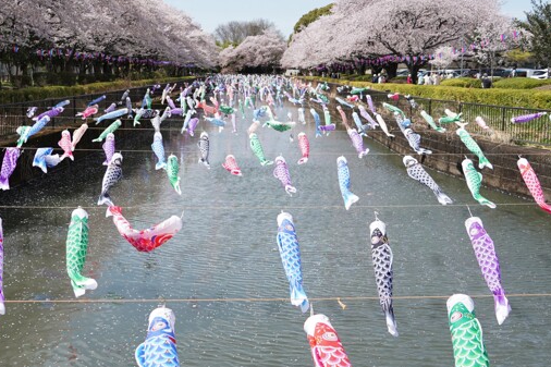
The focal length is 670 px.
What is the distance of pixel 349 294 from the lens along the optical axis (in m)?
8.64

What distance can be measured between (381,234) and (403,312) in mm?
3538

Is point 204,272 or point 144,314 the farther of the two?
point 204,272

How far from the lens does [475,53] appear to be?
42.9 m

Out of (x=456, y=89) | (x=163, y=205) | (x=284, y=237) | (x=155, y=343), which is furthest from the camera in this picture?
(x=456, y=89)

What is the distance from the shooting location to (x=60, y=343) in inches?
279

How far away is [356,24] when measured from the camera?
49.1 m

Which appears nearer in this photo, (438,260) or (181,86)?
(438,260)

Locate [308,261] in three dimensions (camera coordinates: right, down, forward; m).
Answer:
(0.48, 1.16, 10.03)

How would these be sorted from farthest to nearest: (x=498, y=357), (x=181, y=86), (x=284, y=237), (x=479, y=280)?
(x=181, y=86)
(x=479, y=280)
(x=498, y=357)
(x=284, y=237)

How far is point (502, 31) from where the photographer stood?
42.3 meters

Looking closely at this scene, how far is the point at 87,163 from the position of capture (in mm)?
20111

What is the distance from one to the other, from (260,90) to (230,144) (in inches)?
1262

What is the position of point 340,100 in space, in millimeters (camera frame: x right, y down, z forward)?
(2506, -3243, 26574)

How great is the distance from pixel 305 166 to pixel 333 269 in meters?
8.60

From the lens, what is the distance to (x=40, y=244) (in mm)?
10843

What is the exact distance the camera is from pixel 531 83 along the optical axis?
2894cm

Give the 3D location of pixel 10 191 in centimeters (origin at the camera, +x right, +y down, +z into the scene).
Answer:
(-630, 18, 1561)

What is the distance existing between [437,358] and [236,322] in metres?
2.24

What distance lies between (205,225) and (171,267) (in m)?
2.34

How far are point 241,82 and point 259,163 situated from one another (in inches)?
1838

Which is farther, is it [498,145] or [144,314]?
[498,145]

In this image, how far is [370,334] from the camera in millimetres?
7476
